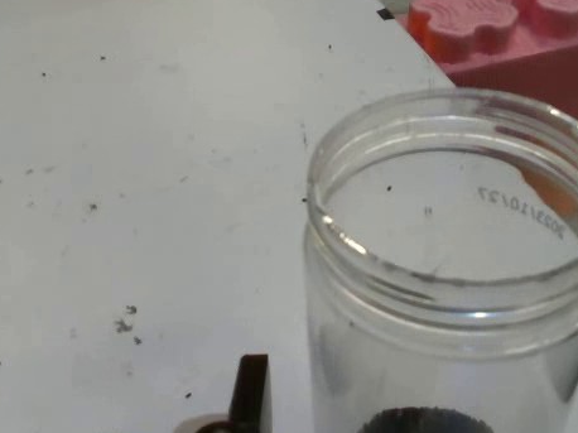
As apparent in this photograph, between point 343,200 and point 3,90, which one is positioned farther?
point 3,90

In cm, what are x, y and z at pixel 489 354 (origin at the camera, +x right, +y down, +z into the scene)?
(3.8, 2.6, 14.4)

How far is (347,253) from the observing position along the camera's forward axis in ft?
0.46

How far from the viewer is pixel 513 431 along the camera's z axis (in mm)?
167

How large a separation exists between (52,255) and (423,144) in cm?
27.9

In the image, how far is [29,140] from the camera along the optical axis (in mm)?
484

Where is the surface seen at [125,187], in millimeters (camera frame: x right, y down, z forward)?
(-95, -17, 445)

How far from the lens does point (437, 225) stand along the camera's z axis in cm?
19.7

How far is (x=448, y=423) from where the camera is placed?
16.2cm

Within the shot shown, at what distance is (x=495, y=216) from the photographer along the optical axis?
0.625ft

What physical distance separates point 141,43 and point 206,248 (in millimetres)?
224

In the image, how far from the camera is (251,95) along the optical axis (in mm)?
507

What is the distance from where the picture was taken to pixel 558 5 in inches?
38.69

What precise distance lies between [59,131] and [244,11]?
18.1 centimetres

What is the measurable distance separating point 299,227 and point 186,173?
84 mm

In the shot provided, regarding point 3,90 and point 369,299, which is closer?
point 369,299

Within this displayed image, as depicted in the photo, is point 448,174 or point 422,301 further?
point 448,174
